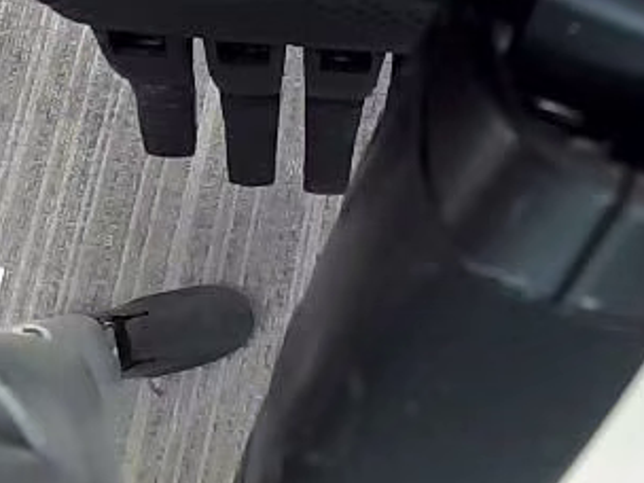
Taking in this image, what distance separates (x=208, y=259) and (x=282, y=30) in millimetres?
525

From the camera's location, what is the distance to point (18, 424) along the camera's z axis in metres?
0.18

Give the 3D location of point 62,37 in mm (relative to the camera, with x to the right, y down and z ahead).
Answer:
(-244, -193, 596)

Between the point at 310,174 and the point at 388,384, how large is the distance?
0.364 ft

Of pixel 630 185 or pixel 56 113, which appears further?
pixel 56 113

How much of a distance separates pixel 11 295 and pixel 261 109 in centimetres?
50.6

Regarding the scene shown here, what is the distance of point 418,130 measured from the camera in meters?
0.06

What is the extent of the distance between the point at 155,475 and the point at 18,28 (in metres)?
0.42

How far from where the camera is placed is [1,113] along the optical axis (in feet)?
1.91

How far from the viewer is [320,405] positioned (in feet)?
0.23

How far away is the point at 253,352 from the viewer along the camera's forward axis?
2.012 feet

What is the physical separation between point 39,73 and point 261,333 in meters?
0.32

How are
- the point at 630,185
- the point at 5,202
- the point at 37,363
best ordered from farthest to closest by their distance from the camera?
the point at 5,202, the point at 37,363, the point at 630,185

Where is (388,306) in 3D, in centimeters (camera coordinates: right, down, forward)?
(0.6, 0.6, 6.1)

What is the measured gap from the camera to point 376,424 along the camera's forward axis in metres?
0.07

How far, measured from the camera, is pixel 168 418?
597mm

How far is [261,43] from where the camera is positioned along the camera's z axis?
0.338ft

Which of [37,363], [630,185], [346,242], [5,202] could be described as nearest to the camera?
[630,185]

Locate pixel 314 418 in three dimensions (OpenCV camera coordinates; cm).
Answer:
(-0.1, 1.9, 7.3)

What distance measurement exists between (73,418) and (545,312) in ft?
0.66

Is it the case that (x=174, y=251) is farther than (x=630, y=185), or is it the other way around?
(x=174, y=251)

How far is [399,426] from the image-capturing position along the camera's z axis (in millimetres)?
68
